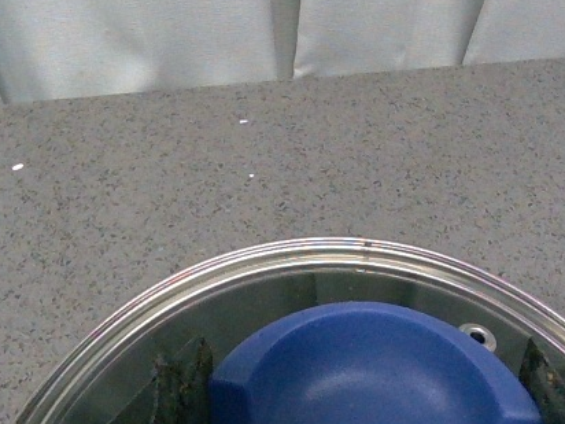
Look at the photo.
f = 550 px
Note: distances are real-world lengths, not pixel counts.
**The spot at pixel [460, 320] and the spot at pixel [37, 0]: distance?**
Best guess: 313 millimeters.

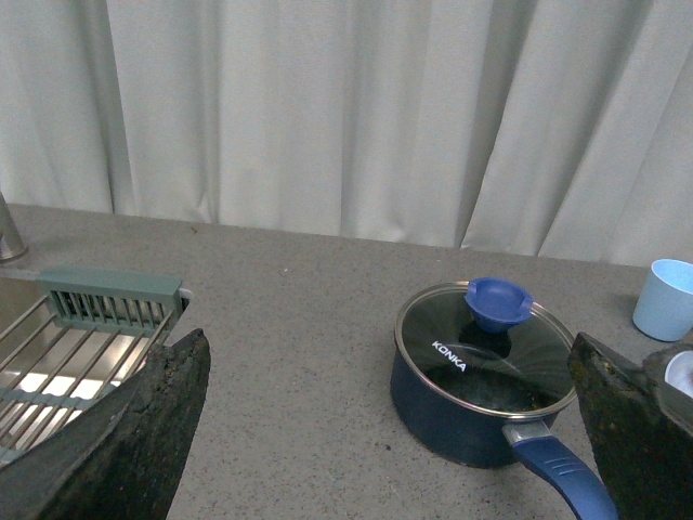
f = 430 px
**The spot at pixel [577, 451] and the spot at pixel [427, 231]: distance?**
Best guess: 379 millimeters.

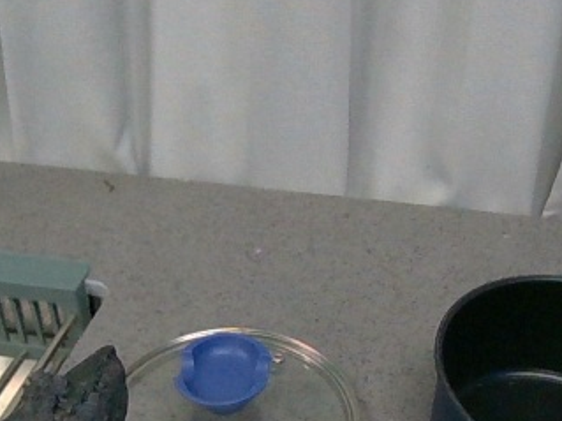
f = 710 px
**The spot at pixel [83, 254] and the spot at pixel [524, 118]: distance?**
Best guess: 413 millimeters.

